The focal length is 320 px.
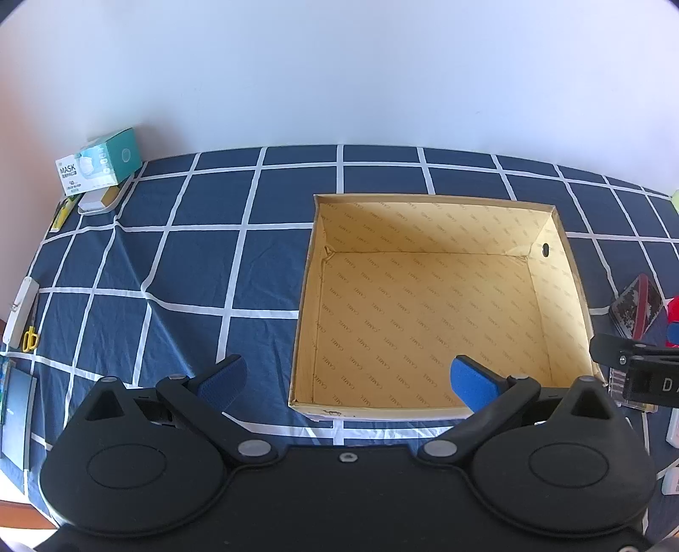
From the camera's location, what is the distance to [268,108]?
1.688ft

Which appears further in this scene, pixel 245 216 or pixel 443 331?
pixel 245 216

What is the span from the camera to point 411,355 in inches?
14.27

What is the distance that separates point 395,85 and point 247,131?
29.9 centimetres

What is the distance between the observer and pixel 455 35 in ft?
1.222

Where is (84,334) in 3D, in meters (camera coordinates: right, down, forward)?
(-0.443, 0.092, 0.390)

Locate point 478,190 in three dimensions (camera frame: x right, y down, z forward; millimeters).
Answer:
(230, -157, 506)

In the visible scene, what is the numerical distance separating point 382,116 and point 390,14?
19.9cm

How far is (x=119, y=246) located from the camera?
0.475m

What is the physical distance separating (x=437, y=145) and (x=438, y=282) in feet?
1.021

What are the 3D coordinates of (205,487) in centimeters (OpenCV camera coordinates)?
(-2.6, 3.8, 4.5)

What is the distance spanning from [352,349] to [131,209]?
52.6cm

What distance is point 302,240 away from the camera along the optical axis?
46.4 cm

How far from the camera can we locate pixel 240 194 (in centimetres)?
52.1

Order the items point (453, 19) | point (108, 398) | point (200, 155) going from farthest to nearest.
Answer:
point (200, 155) > point (453, 19) > point (108, 398)

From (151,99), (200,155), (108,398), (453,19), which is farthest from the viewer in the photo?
(200,155)

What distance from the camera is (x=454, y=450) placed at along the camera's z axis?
59 mm

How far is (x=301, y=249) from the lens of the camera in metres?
0.455

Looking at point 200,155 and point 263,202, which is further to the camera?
point 200,155

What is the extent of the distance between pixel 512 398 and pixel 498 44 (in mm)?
549

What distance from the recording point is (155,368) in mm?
366

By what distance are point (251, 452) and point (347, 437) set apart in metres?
0.302
